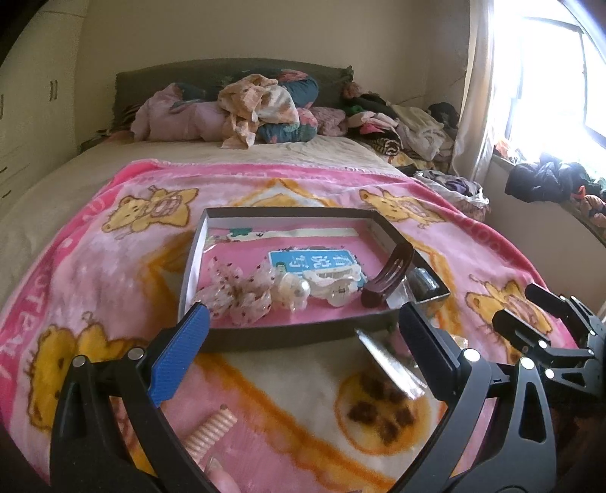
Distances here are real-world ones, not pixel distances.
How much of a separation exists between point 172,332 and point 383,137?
1691mm

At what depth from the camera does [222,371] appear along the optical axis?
6.91 inches

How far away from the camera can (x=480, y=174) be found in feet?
4.499

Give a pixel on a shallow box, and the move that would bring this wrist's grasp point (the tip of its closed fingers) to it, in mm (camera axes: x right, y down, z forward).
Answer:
(288, 336), offset (-12, 49, 64)

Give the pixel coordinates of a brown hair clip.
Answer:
[386,277]

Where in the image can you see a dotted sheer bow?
(235, 292)

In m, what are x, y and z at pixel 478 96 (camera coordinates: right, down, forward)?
(1.329, -1.091, 1.123)

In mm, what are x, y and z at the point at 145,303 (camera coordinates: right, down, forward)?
(-179, 71, 215)

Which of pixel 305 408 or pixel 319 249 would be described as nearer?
pixel 305 408

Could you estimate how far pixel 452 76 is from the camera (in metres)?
1.406

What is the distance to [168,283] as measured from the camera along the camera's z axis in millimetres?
248

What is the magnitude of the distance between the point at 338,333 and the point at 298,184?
1.377ft

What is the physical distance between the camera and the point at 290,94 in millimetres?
1106

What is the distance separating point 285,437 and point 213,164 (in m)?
0.658

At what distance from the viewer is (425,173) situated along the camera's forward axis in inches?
56.34

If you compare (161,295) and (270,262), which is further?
(270,262)

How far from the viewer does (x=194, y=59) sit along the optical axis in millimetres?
1445

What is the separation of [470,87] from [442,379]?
6.799 feet

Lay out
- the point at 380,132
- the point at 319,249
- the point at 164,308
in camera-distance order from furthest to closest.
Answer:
the point at 380,132, the point at 319,249, the point at 164,308

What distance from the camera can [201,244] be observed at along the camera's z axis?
0.994 ft

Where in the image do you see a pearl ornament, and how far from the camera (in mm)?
(294,290), 221 mm
